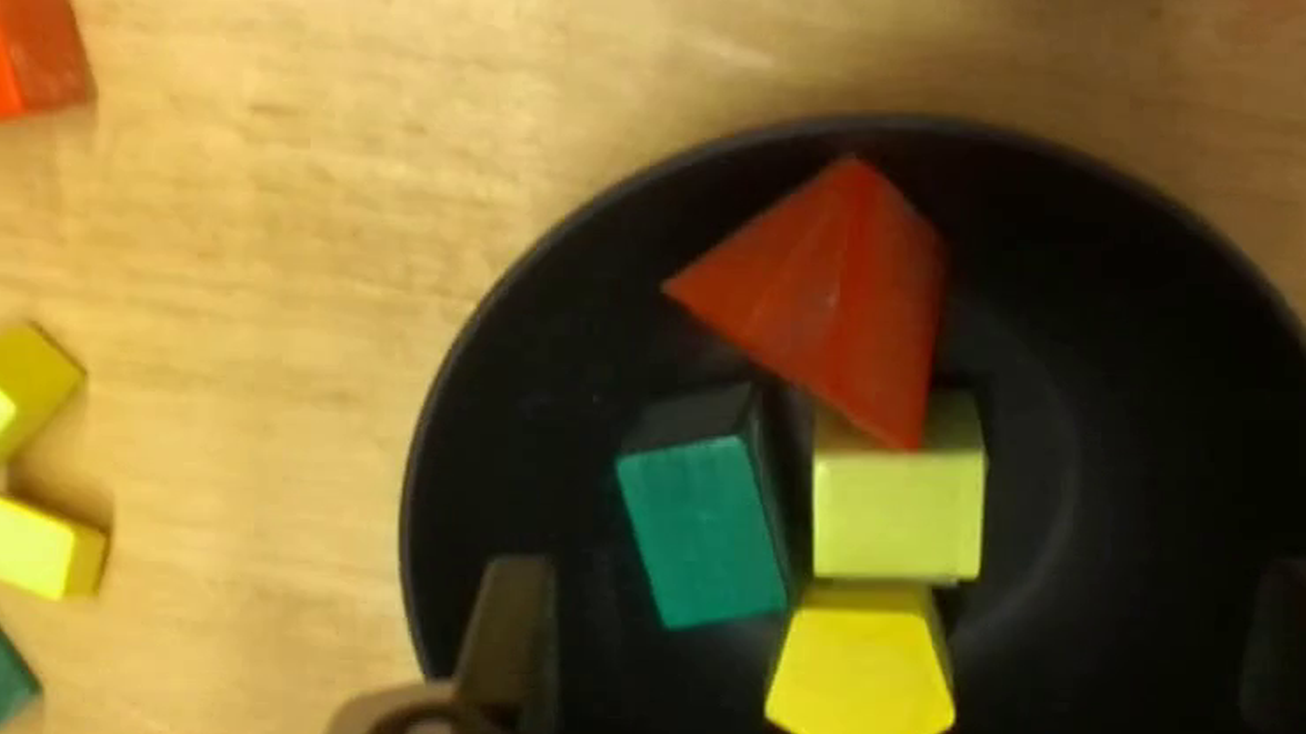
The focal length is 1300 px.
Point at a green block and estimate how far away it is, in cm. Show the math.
Pixel: (703, 526)
Edge pixels: (680, 398), (724, 617)
Size in the image = sqrt((724 - 680)^2 + (617 - 398)^2) = 223 px
Real size: about 4.7 cm
Depth = focal length * real size / size in the image = 1300 * 4.7 / 223 = 27.4 cm
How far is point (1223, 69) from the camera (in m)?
0.25
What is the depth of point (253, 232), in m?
0.29
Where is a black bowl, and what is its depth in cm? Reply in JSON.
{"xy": [1135, 473], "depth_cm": 27.0}
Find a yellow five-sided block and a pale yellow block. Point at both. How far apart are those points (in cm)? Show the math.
Yellow five-sided block: at (865, 678), depth: about 26.2 cm
Pale yellow block: at (899, 507), depth: about 25.8 cm
Offset in the image plane: about 3.5 cm
Depth offset = 26.2 - 25.8 = 0.4 cm
Distance = sqrt(offset in the image plane^2 + depth offset^2) = sqrt(3.5^2 + 0.4^2) = 3.5 cm
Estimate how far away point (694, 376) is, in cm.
28.2
